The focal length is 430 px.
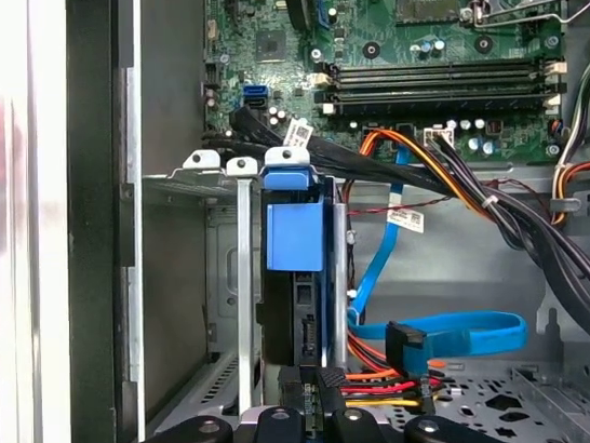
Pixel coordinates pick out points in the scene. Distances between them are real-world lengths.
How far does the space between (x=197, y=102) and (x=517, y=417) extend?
0.900ft

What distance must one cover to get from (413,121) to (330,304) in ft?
0.54

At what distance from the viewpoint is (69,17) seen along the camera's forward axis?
15.7 cm

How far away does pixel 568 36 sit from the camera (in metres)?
0.30

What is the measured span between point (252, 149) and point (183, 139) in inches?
1.69

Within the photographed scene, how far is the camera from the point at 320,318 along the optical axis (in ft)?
0.56

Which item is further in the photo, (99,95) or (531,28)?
(531,28)

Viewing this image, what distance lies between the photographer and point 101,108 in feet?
0.51

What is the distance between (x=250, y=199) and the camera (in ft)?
0.56

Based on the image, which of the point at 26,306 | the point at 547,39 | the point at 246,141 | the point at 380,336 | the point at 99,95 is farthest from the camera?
the point at 26,306

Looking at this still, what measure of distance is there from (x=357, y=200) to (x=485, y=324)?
5.78 inches

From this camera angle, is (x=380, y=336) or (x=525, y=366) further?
(x=525, y=366)

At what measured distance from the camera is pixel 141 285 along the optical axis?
6.40 inches

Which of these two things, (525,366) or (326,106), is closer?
(326,106)

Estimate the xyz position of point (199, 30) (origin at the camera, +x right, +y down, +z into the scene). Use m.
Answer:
(-0.068, -0.135, 0.300)

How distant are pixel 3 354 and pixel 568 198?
0.44m

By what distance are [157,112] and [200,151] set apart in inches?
2.67

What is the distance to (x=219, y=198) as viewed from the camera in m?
0.32

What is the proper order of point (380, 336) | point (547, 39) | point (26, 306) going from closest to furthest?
point (380, 336) < point (547, 39) < point (26, 306)

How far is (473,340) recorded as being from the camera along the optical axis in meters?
0.18

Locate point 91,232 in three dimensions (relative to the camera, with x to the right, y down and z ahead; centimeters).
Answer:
(-7.6, 0.4, 15.6)

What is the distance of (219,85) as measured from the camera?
306mm

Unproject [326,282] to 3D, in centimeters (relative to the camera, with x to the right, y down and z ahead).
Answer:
(1.3, 2.5, 17.4)
